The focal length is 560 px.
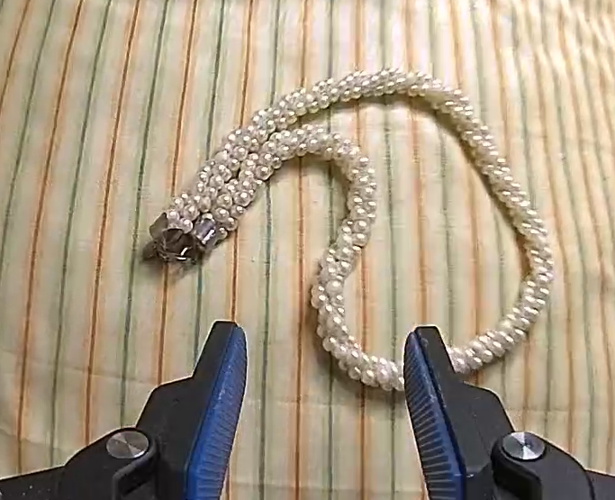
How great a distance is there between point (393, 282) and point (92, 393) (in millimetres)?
90

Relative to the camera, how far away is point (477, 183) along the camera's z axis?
17.6 cm

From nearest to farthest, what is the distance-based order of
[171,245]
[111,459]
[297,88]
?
[111,459]
[171,245]
[297,88]

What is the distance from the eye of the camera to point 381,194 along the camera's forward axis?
0.167 meters

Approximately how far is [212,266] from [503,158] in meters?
0.105

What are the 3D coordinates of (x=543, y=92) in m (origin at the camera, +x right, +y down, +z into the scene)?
(0.091, -0.059, 0.194)

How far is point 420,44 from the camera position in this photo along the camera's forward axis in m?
0.183

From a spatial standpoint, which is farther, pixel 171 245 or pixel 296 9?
pixel 296 9

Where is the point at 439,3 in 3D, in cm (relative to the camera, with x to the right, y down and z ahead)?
(5.0, -9.2, 18.9)

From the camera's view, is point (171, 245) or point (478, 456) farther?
point (171, 245)

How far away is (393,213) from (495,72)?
7.2 cm

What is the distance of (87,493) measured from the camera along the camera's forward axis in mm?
69

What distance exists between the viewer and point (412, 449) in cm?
15.2

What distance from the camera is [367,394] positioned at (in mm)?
153

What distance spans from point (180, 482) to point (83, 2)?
145mm

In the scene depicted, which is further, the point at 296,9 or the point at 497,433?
the point at 296,9

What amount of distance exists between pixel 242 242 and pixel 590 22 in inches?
7.29

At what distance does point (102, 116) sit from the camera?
5.87 inches

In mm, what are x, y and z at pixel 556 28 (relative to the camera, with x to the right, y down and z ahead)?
(105, -92, 204)

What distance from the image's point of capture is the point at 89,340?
13.6 centimetres

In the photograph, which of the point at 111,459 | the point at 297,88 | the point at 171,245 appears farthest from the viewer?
the point at 297,88

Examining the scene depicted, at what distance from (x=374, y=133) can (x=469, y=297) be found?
0.059m

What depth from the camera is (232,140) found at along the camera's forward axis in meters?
0.155
